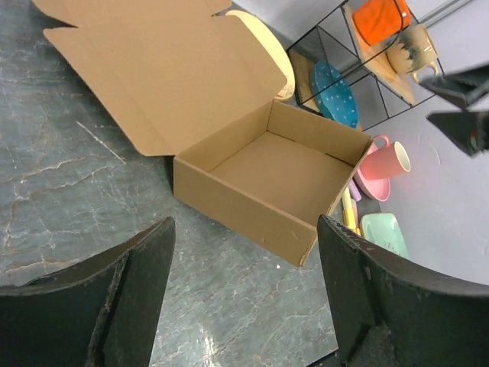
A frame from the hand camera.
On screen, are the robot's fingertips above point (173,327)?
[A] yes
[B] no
A
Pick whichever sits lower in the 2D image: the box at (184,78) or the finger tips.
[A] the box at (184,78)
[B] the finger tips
B
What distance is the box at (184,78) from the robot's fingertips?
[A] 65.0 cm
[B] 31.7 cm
B
